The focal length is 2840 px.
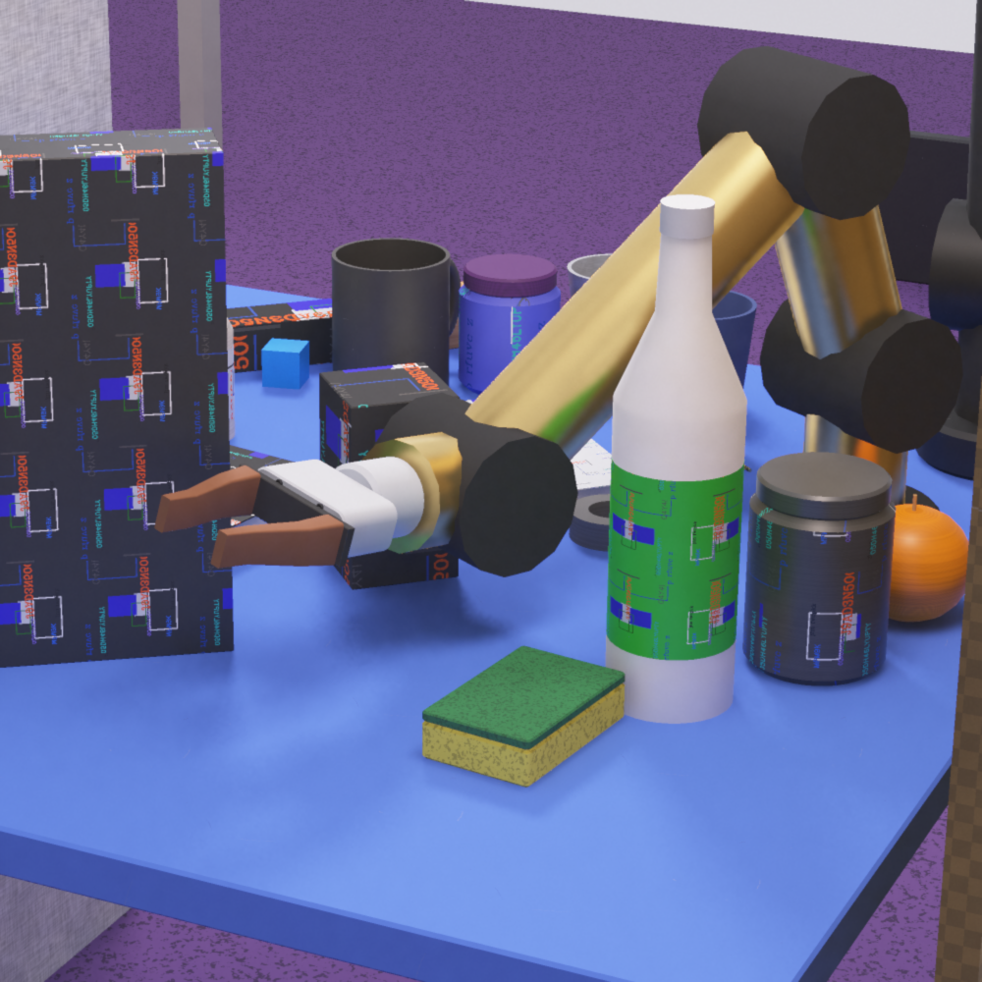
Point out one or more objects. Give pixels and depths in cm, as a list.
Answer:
- jar (502, 312): 214.7 cm
- bottle (677, 492): 159.4 cm

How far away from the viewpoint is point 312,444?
2077mm

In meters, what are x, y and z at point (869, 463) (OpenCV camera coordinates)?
(0.227, -0.016, 1.705)

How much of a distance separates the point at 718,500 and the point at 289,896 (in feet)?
1.123

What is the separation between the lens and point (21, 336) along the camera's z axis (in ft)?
5.364

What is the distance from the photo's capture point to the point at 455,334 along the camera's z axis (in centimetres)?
228.5

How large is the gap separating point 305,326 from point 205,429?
1.847ft

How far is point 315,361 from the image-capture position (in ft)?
7.369

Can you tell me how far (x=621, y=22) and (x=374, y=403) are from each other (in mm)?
4960

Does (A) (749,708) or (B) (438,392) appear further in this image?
(B) (438,392)

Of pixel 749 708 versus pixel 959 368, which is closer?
pixel 749 708

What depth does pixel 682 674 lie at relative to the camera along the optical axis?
1.635 m

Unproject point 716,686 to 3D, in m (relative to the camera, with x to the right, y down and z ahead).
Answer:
(0.131, 0.114, 1.648)

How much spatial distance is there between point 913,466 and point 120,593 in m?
0.634

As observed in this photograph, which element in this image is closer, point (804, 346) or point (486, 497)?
point (486, 497)

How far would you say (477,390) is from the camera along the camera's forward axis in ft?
7.143

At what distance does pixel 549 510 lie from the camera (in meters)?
1.732

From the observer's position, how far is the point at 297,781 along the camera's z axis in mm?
1571
